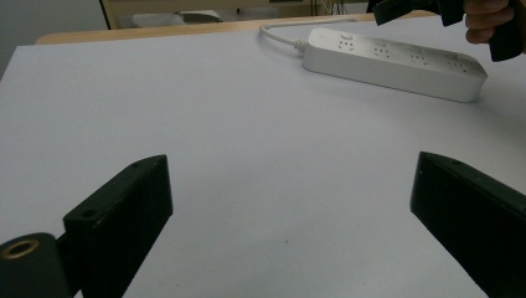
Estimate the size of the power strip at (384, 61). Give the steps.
True size ≈ 19.6 cm
Endpoints: (305, 46), (483, 82)
Size in pixels = √((483 - 305)² + (82 - 46)²) = 182 px
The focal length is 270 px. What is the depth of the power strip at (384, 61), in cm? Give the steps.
Distance from the camera = focal length × true size / size in pixels = 270 × 19.6 / 182 = 29.1 cm
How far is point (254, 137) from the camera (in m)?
0.235
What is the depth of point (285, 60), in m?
0.348
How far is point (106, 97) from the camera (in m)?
0.261
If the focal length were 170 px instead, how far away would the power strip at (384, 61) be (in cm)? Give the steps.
Distance from the camera = focal length × true size / size in pixels = 170 × 19.6 / 182 = 18.3 cm
